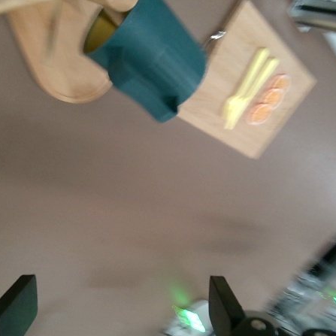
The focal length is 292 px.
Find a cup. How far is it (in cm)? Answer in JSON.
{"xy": [154, 64], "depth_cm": 24.3}
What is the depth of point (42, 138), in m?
0.512
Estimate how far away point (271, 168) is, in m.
0.888
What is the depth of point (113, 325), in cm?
101.2
